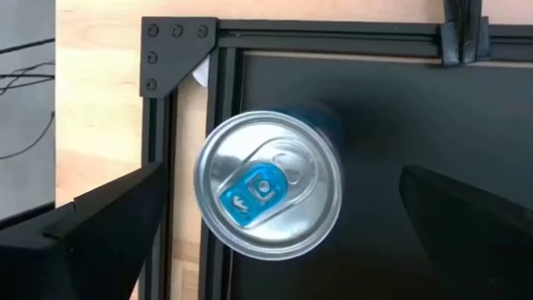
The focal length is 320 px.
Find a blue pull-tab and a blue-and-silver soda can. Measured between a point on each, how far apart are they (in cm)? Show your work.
Blue pull-tab: at (257, 191), depth ≈ 10.6 cm
Blue-and-silver soda can: at (268, 167), depth ≈ 10.5 cm
Offset in the image plane ≈ 0.9 cm
Depth offset = 10.6 - 10.5 = 0.1 cm
Total distance = sqrt(offset in the image plane^2 + depth offset^2) = sqrt(0.9^2 + 0.1^2) = 0.9 cm
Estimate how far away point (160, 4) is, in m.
0.257
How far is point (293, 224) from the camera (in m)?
0.106
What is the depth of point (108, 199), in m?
0.075
